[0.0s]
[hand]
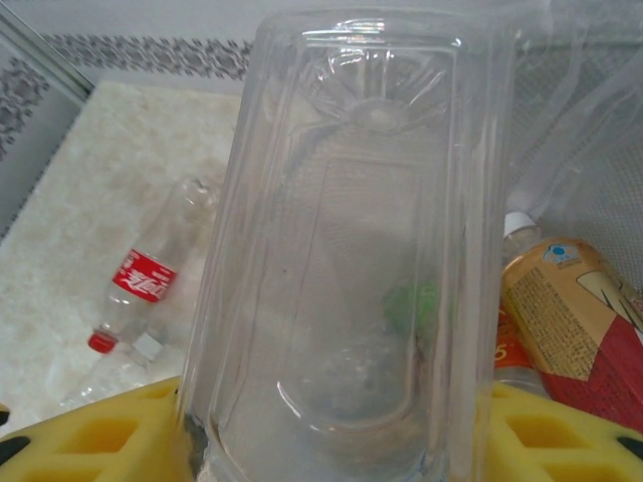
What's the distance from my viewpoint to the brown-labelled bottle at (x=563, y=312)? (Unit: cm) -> 21.5 centimetres
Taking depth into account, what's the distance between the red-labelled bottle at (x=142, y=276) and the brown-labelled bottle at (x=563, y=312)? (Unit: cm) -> 43.1 centimetres
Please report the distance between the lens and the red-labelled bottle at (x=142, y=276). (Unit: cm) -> 47.0 centimetres
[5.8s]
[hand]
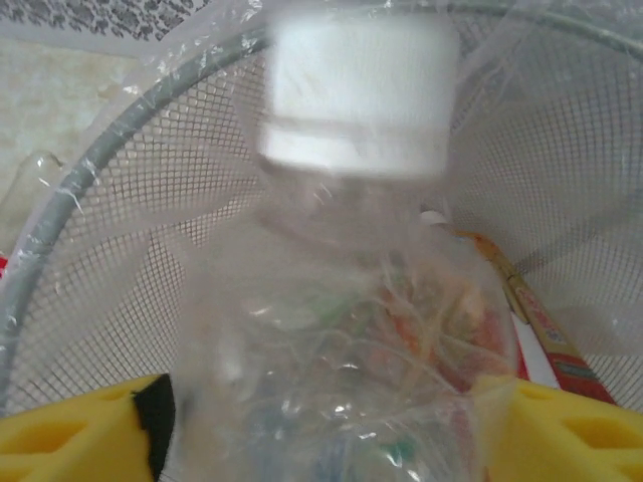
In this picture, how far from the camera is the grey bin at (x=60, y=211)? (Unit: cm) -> 13.3 centimetres
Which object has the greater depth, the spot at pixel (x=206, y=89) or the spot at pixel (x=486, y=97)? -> The spot at pixel (x=486, y=97)
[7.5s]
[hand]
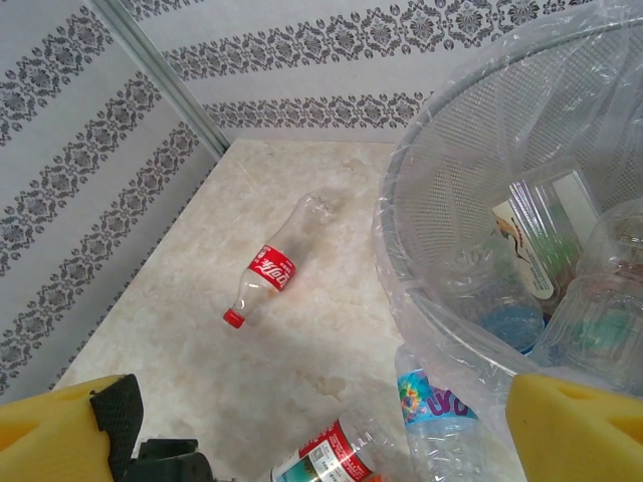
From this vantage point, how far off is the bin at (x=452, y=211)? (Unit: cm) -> 33.3 centimetres
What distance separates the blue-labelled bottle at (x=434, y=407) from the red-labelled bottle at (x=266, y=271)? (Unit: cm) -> 30.5 centimetres
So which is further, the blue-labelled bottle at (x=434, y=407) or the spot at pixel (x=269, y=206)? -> The spot at pixel (x=269, y=206)
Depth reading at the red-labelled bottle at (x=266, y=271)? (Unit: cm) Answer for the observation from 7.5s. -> 58.2 centimetres
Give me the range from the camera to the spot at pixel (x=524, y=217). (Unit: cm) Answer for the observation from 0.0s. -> 27.8 centimetres
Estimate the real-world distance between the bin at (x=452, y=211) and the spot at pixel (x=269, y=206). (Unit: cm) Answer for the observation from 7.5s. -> 47.2 centimetres
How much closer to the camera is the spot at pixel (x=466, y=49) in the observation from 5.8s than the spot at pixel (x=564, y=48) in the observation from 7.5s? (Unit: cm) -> 12.6 centimetres
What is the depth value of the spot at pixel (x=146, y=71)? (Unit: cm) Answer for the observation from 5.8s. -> 13.9 centimetres
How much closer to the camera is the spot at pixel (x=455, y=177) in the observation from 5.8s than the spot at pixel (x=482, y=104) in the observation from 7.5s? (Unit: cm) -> 6.7 centimetres
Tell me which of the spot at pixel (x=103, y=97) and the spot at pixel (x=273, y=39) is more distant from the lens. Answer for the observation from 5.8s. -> The spot at pixel (x=103, y=97)
